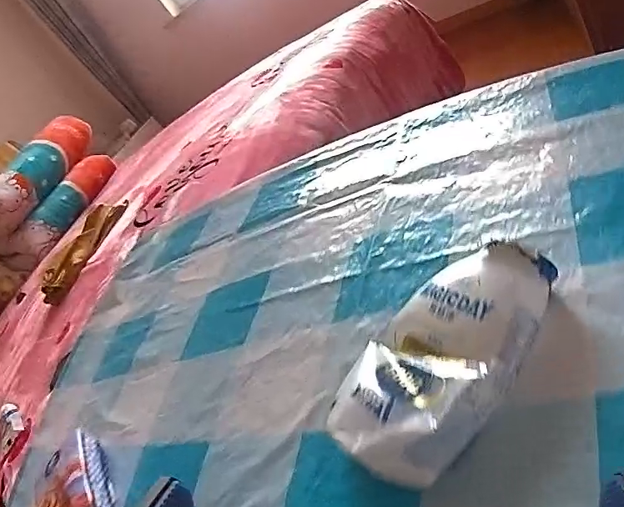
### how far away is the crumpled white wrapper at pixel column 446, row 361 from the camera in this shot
About 15.8 cm from the camera.

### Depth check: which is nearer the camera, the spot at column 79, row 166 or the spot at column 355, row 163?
Closer: the spot at column 355, row 163

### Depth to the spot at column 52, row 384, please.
Around 80.8 cm.

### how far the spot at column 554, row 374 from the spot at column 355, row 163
I'd say 22.3 cm.

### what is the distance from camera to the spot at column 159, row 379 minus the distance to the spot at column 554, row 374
It's 14.8 cm deeper.

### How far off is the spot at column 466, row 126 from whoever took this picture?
29.5 cm from the camera.

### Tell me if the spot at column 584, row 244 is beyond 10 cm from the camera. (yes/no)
Yes

